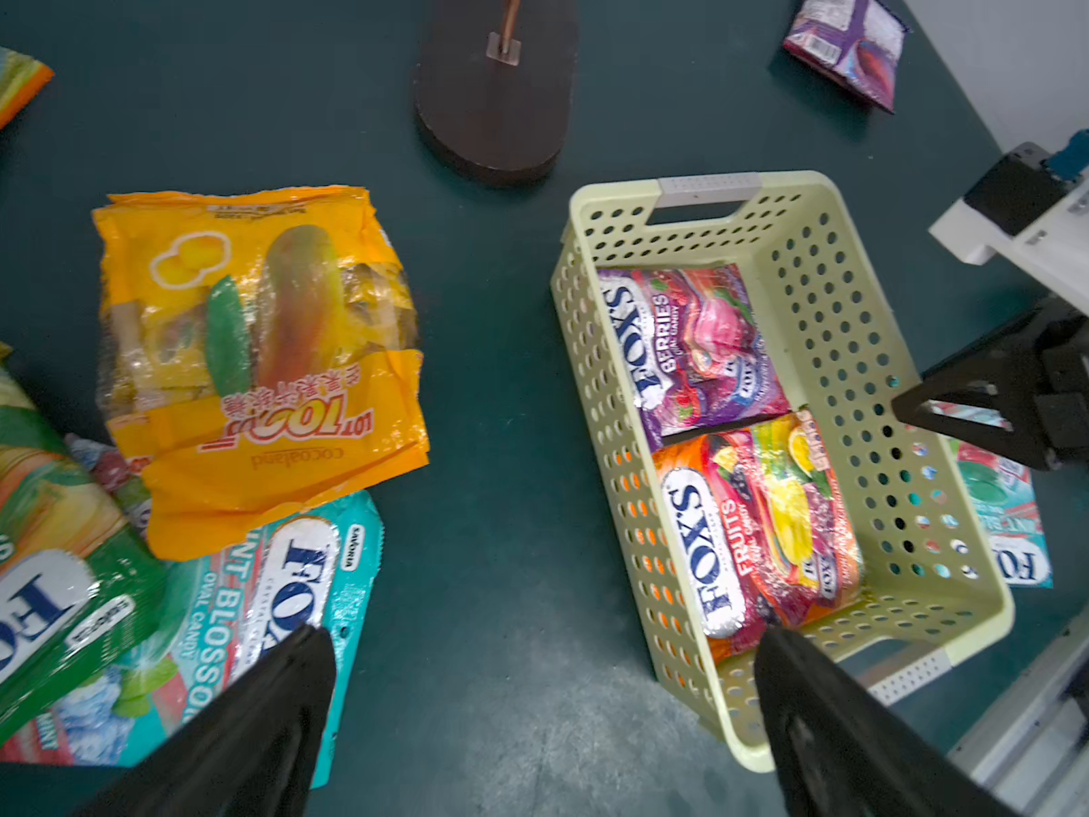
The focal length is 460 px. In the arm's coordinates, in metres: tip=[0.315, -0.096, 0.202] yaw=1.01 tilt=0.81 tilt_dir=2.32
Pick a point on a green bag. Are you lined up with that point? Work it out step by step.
Green bag: pixel (5, 566)
Going straight down, the gripper lands at: (463, 588)
Gap right in the image ~ -0.195 m
Gap up in the image ~ 0.015 m
Image right, in the arm's axes = (cos(yaw), sin(yaw)) = (cos(1.01), sin(1.01)) = (0.532, 0.847)
Image up, in the arm's axes = (-sin(yaw), cos(yaw)) = (-0.847, 0.532)
Move = gap right * image right + gap up * image up = -0.195 * (0.532, 0.847) + 0.015 * (-0.847, 0.532) = (-0.116, -0.157) m
Target = tip + move = (0.315, -0.096) + (-0.116, -0.157) = (0.199, -0.253) m
Distance to move = sqrt((-0.116)**2 + (-0.157)**2) = 0.195 m
Lined up (within 0.02 m)? 0.195 >= 0.02, so no
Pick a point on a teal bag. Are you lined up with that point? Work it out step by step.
Teal bag: pixel (295, 587)
Going straight down, the gripper lands at: (463, 588)
Gap right in the image ~ -0.086 m
Gap up in the image ~ 0.003 m
Image right, in the arm's axes = (cos(yaw), sin(yaw)) = (cos(1.01), sin(1.01)) = (0.532, 0.847)
Image up, in the arm's axes = (-sin(yaw), cos(yaw)) = (-0.847, 0.532)
Move = gap right * image right + gap up * image up = -0.086 * (0.532, 0.847) + 0.003 * (-0.847, 0.532) = (-0.048, -0.071) m
Target = tip + move = (0.315, -0.096) + (-0.048, -0.071) = (0.267, -0.167) m
Distance to move = sqrt((-0.048)**2 + (-0.071)**2) = 0.086 m
Lined up (within 0.02 m)? 0.086 >= 0.02, so no
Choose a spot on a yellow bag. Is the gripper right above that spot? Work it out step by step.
Yellow bag: pixel (267, 368)
Going straight down, the gripper lands at: (463, 588)
Gap right in the image ~ -0.108 m
Gap up in the image ~ 0.104 m
Image right, in the arm's axes = (cos(yaw), sin(yaw)) = (cos(1.01), sin(1.01)) = (0.532, 0.847)
Image up, in the arm's axes = (-sin(yaw), cos(yaw)) = (-0.847, 0.532)
Move = gap right * image right + gap up * image up = -0.108 * (0.532, 0.847) + 0.104 * (-0.847, 0.532) = (-0.146, -0.036) m
Target = tip + move = (0.315, -0.096) + (-0.146, -0.036) = (0.169, -0.132) m
Distance to move = sqrt((-0.146)**2 + (-0.036)**2) = 0.150 m
Lined up (within 0.02 m)? 0.150 >= 0.02, so no
